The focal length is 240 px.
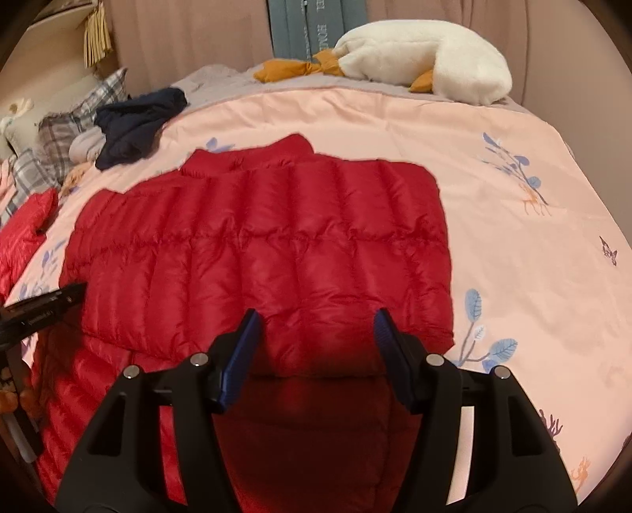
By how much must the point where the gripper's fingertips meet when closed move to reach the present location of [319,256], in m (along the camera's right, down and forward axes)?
(0.001, -0.033, 0.012)

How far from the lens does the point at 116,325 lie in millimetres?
124

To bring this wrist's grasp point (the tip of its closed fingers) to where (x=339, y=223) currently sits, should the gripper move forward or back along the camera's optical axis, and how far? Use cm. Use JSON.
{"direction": "forward", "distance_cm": 2.4}

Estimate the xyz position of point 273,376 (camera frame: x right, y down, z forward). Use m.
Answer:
(-0.023, 0.068, 0.117)

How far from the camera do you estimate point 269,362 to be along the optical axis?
0.383 ft

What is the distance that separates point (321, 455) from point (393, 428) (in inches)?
1.49

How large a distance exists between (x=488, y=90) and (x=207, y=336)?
68.1cm

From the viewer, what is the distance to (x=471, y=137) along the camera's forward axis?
0.372 meters

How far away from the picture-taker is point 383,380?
0.361 feet

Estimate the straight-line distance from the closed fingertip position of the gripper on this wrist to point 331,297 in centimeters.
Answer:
1.3

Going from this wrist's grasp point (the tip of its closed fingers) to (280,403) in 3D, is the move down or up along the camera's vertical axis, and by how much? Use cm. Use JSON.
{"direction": "down", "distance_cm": 4.3}

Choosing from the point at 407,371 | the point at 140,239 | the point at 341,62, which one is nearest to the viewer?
the point at 407,371

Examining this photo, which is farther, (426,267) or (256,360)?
(426,267)

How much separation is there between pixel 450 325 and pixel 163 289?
0.592ft

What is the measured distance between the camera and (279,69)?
63.5cm

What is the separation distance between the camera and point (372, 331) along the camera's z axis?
12.1 cm

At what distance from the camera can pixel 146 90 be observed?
3.187 ft

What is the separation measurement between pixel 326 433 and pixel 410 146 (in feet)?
1.264

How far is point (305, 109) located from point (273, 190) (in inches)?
13.81

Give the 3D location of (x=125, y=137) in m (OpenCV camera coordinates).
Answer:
(-0.486, -0.287, 0.420)

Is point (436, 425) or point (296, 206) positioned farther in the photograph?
point (296, 206)

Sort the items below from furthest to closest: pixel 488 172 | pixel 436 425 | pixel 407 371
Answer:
pixel 488 172, pixel 407 371, pixel 436 425

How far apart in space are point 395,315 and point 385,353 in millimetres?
38

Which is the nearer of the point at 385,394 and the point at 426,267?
the point at 385,394

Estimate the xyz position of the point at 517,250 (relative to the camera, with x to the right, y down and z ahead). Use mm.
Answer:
(207, 0, 186)

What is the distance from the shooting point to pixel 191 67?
0.919m

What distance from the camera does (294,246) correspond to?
14.7 cm
